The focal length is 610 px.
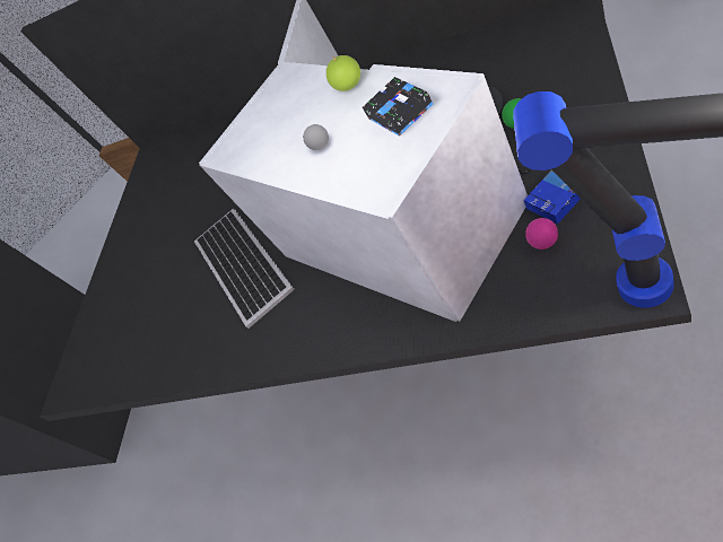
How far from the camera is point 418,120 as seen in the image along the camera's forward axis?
0.963 metres

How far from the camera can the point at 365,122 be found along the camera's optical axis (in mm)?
1018

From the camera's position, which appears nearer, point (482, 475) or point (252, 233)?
point (252, 233)

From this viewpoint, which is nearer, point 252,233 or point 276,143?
point 276,143

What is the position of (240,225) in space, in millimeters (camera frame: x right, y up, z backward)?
(-298, 113, -1506)

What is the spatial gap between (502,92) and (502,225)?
0.419 metres

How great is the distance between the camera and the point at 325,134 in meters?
1.007

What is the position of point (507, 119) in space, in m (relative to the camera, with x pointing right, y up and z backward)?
(0.307, 0.319, -1.266)

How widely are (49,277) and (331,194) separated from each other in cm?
153.0

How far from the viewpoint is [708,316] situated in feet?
5.155

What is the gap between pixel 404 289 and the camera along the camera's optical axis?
1.113 m

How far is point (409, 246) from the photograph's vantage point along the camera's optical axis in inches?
36.62

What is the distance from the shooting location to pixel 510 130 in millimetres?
1308

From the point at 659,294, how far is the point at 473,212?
0.319m

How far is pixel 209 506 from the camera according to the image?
193.0cm

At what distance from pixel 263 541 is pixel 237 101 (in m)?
1.288

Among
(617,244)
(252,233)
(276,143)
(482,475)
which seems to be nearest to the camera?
(617,244)
